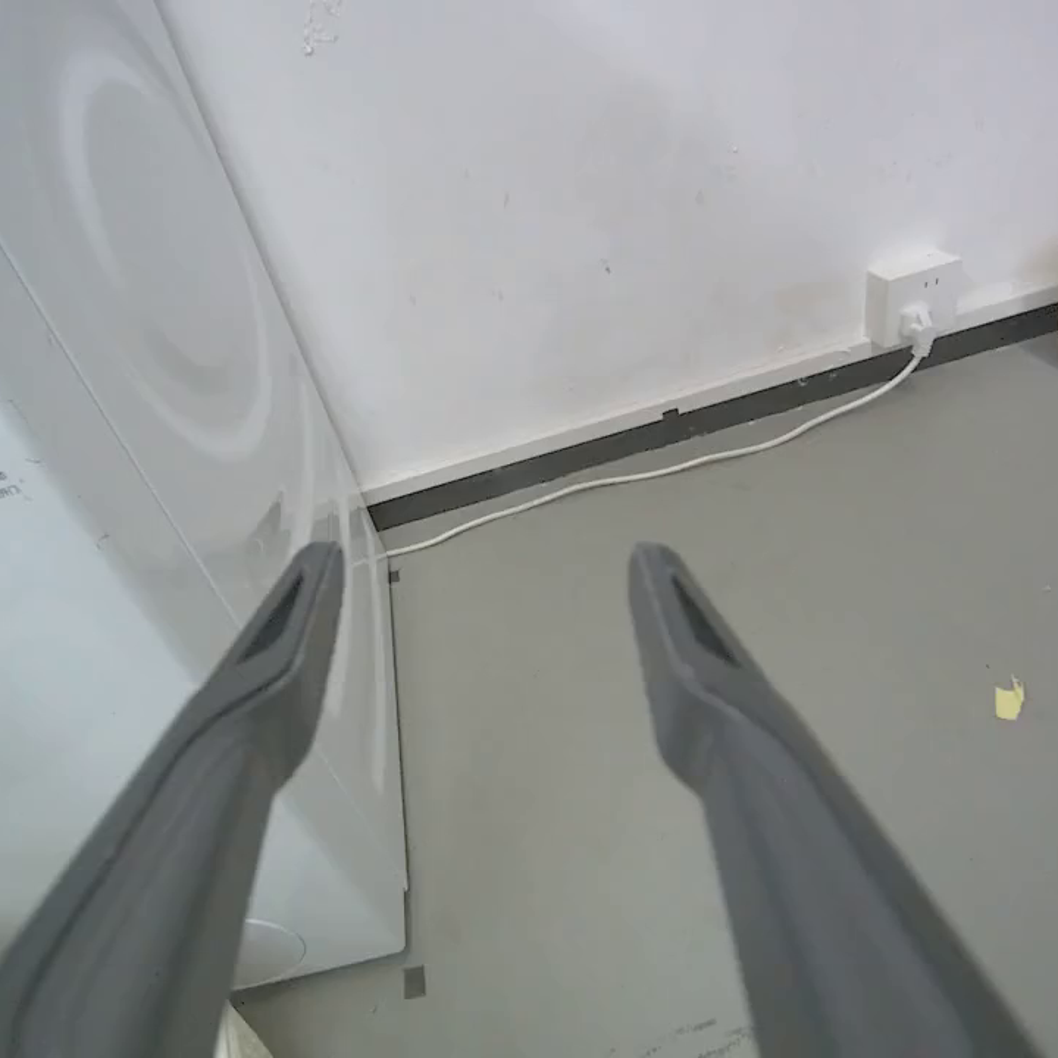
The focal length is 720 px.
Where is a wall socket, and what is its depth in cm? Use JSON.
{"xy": [916, 276], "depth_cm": 80.5}
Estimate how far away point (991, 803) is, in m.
0.507
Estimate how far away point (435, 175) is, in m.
0.713
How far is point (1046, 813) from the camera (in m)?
0.491
